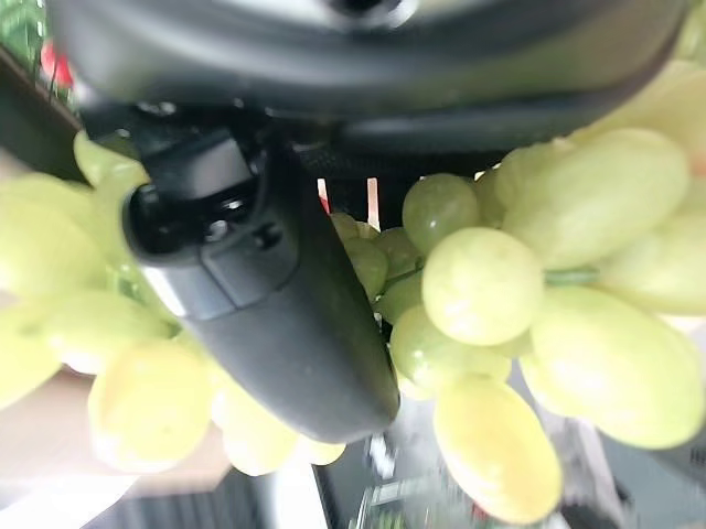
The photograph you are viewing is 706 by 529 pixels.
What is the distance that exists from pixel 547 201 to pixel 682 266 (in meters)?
0.032

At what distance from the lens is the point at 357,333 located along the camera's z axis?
0.256ft

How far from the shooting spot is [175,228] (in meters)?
0.059

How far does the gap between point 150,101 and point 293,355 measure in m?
0.052

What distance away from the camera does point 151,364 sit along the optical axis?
8.4 cm

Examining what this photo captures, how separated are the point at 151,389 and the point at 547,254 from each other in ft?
0.328

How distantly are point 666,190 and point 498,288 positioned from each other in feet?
0.130

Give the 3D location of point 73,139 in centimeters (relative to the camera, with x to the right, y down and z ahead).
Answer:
(-9.5, -4.6, 11.3)

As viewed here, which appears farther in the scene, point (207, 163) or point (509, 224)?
point (509, 224)

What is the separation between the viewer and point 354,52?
1.68 inches

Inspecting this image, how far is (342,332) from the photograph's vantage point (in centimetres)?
7.4

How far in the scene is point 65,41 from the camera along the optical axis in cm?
4.6

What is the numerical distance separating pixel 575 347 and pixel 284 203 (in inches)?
2.78

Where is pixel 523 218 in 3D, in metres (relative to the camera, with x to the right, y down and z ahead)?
(0.041, -0.013, 0.080)

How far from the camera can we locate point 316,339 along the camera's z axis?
2.77 inches

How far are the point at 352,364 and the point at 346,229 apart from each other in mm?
45

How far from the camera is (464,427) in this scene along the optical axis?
80 mm

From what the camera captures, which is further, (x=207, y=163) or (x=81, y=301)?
(x=81, y=301)

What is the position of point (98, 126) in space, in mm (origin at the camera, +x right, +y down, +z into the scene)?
(-43, -25, 56)

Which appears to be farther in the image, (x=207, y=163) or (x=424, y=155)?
(x=424, y=155)

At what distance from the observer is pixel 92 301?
3.53 inches
